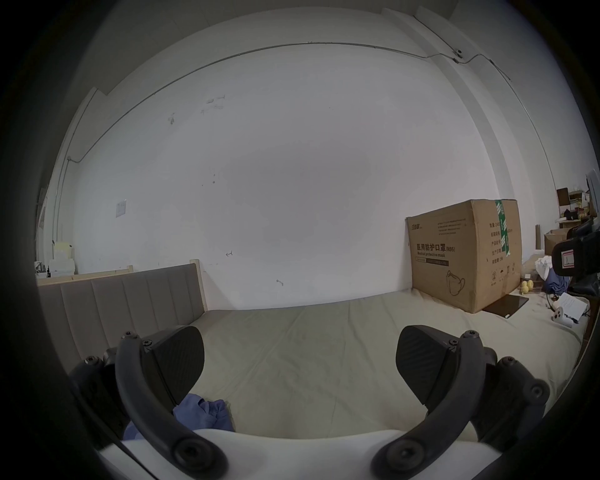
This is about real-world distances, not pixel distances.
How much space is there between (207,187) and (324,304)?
117.6 centimetres

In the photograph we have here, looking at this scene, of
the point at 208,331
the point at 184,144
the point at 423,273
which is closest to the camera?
the point at 208,331

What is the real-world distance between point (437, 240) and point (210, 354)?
1214 millimetres

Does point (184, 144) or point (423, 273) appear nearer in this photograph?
point (423, 273)

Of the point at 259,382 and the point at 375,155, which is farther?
the point at 375,155

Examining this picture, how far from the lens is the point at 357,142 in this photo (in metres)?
1.132

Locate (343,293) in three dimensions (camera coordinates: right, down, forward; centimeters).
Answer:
(28.6, 34.8, 111.4)

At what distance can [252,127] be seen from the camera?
117.1 centimetres

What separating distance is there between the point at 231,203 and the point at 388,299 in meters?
1.206

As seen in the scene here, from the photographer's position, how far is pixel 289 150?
1153 mm

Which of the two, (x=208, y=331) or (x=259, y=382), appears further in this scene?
(x=208, y=331)

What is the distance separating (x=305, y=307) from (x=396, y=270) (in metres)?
0.675

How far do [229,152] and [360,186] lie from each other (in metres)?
0.998

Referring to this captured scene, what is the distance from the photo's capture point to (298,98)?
3.808 feet

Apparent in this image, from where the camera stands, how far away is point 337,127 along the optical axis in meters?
1.141

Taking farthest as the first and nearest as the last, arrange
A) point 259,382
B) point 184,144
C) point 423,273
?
point 184,144
point 423,273
point 259,382

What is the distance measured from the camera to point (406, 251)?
1.103 metres

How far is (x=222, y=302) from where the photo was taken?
45.18 inches

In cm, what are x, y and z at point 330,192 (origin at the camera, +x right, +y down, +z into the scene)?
(20.0, -32.3, 113.4)

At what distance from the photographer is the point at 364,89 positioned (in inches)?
44.60

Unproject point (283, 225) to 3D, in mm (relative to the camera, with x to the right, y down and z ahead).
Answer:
(-110, -101, 1143)

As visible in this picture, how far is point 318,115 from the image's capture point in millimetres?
1150

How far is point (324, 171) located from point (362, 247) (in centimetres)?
56.9
